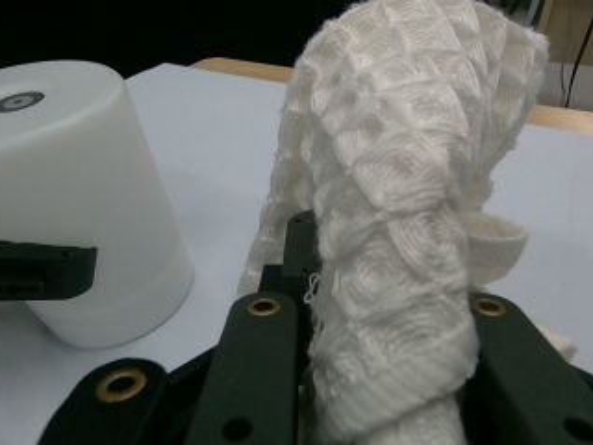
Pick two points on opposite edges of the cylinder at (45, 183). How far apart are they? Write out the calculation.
Actual span ~ 14.3 cm
Edge pixels: (1, 69), (108, 346)
Span in pixels = sqrt((108 - 1)**2 + (346 - 69)**2) = 297 px
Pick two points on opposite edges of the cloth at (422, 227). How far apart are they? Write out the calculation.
Actual span ~ 6.7 cm
Edge pixels: (272, 192), (519, 251)
Span in pixels = sqrt((519 - 272)**2 + (251 - 192)**2) = 254 px
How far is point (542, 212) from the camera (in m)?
0.27
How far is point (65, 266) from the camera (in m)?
0.16
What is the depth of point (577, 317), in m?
0.20
